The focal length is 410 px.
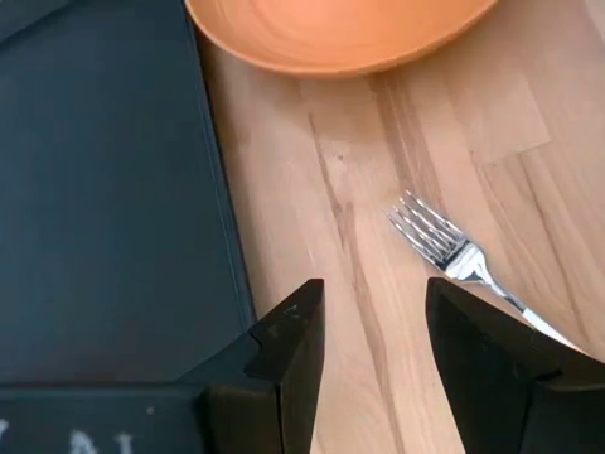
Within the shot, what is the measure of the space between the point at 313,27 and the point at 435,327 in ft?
0.89

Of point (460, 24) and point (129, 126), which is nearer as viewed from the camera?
point (460, 24)

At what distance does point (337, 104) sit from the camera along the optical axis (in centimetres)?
28.9

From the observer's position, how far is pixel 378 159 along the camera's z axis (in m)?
0.27

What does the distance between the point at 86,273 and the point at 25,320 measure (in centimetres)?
7.3

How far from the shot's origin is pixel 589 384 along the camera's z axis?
2.02 inches

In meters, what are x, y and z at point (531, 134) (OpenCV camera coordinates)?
(0.139, -0.056, 0.235)

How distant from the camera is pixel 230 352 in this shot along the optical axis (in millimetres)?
70

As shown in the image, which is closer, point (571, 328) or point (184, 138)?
point (571, 328)

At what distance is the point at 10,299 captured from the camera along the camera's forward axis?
0.38 meters

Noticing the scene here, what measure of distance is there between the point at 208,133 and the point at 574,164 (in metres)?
0.25

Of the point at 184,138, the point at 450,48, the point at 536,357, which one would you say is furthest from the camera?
the point at 184,138

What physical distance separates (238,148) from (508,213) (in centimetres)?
19.5

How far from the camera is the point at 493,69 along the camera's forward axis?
9.88 inches

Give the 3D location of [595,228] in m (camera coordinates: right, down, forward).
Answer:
(0.164, 0.001, 0.213)

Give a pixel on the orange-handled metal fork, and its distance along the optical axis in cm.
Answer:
(456, 254), 23.8 cm

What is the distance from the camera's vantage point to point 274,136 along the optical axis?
0.30 metres

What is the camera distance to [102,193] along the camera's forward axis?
1.176ft
